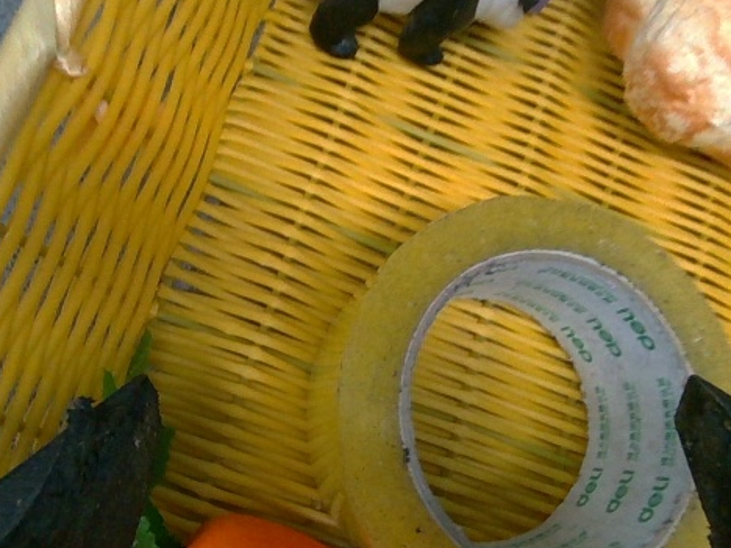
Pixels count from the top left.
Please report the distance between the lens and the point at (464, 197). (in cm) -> 22.0 cm.
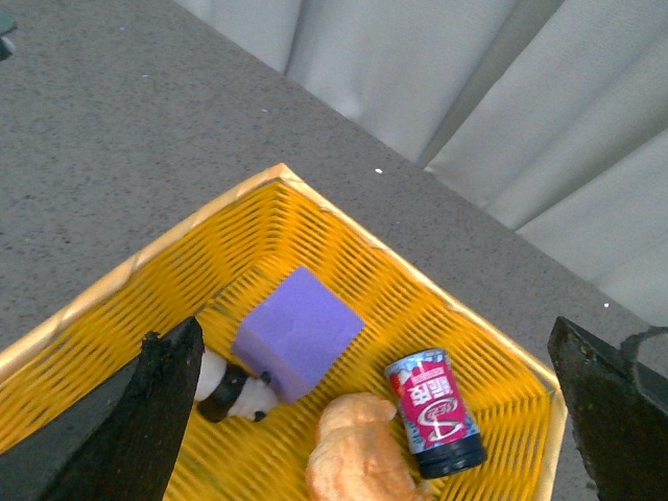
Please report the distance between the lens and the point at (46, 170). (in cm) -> 33.3 cm.
